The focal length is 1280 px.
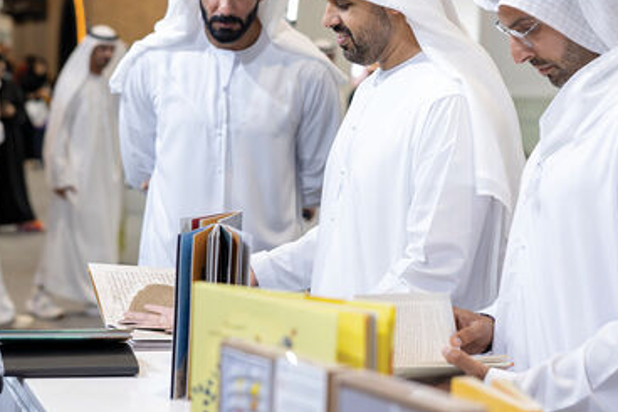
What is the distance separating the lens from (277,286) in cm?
340

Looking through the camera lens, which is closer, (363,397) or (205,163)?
(363,397)

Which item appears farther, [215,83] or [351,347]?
[215,83]

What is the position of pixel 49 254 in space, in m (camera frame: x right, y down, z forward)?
(-1.63, 0.31, 8.07)

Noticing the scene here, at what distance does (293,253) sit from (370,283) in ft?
1.16

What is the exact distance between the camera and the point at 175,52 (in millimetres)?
4225

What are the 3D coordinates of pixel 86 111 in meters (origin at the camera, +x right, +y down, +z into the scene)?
(-1.39, -0.59, 8.00)

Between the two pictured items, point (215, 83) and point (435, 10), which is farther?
point (215, 83)

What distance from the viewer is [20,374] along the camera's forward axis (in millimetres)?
2578

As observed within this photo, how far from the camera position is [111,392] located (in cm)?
246

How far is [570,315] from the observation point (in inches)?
91.3

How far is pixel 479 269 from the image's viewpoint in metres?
2.92

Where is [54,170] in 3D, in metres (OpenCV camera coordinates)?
(-1.57, -0.22, 7.92)

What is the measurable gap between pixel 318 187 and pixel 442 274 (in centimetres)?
147

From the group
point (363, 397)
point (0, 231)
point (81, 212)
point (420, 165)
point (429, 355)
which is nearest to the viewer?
point (363, 397)

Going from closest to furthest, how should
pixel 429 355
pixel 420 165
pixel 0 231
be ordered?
pixel 429 355
pixel 420 165
pixel 0 231

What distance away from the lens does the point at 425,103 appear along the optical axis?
291cm

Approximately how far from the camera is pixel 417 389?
4.22 ft

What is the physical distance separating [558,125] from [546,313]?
0.35 metres

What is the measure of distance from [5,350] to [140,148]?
1.78 meters

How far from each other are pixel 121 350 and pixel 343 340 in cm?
128

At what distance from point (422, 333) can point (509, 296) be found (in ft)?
1.27

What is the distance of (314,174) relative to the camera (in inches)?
167
